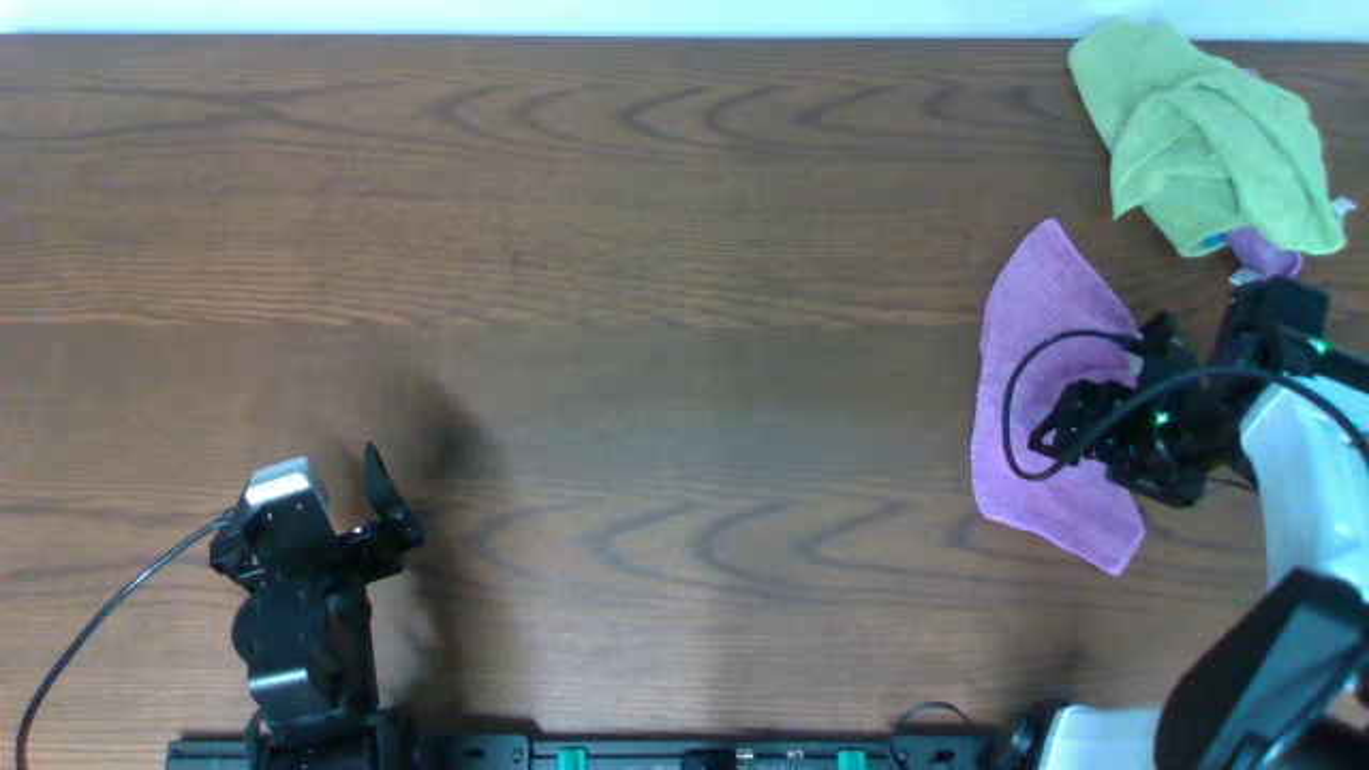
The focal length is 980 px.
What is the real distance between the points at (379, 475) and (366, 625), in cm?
11.1
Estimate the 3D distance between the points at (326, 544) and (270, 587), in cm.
9.1
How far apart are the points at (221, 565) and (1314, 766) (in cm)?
66.9
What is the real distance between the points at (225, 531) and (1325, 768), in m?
0.676
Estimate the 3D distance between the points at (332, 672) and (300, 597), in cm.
5.4
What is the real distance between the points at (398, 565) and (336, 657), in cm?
13.1
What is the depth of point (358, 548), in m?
0.699
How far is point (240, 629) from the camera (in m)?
0.583
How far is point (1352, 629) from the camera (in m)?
0.415
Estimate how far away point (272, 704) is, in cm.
57.7
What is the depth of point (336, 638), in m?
0.601
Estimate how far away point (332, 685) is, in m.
0.607
